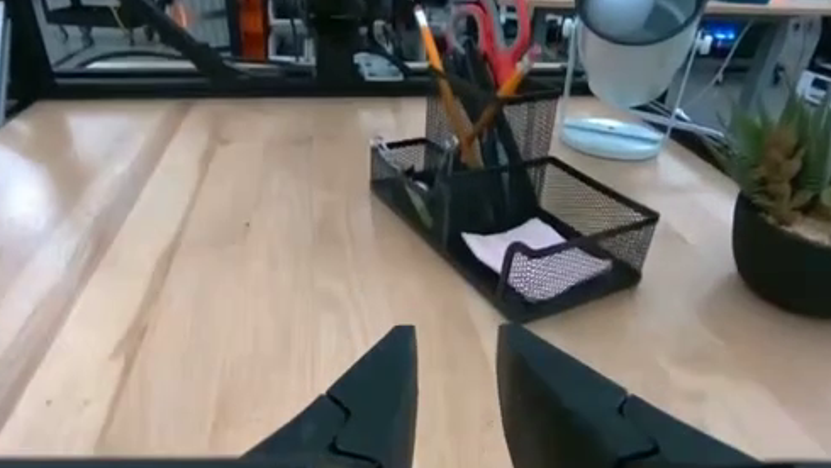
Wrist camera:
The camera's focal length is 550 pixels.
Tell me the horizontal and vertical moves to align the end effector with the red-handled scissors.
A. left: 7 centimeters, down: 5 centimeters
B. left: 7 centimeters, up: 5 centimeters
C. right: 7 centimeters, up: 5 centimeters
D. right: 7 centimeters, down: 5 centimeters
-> C
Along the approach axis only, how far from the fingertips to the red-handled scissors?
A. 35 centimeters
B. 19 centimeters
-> A
